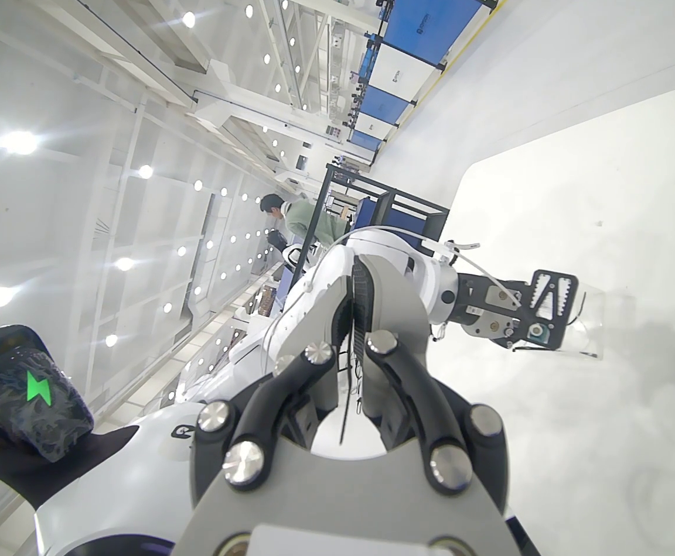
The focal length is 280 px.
| measured depth of the surface at 215,233 | 605 cm. |
| depth order the surface at 453,71 vs the surface at 148,270 - farther | The surface at 148,270. |
| Distance (the surface at 535,123, the surface at 215,233) | 579 cm. |
| the surface at 535,123 camera distance | 169 cm. |
| range the surface at 411,38 to the surface at 148,530 | 508 cm. |
| estimated depth of the surface at 411,38 | 366 cm. |
| lens-to-surface at 148,530 distance | 33 cm. |
